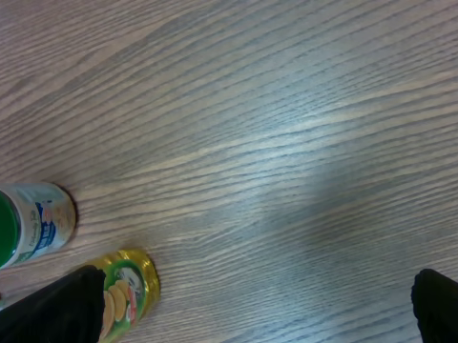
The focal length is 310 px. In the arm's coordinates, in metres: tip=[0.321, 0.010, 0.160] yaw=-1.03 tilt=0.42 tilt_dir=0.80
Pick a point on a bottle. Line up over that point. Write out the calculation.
Bottle: at (18, 215)
Where the gripper would land: (288, 207)
Error right in the picture ≈ -0.199 m
Error up in the picture ≈ -0.003 m
Picture right, in the arm's axes = (cos(yaw), sin(yaw)) = (cos(-1.03), sin(-1.03)) = (0.515, -0.857)
Picture up, in the arm's axes = (-sin(yaw), cos(yaw)) = (0.857, 0.515)
Move = error right · picture right + error up · picture up = -0.199 · (0.515, -0.857) + (-0.003) · (0.857, 0.515) = (-0.105, 0.169) m
Goal = tip + move = (0.321, 0.010) + (-0.105, 0.169) = (0.216, 0.179) m
Length of the move = √((-0.105)² + 0.169²) = 0.199 m
Already lined up (within 0.02 m)? 0.199 ≥ 0.02, so no
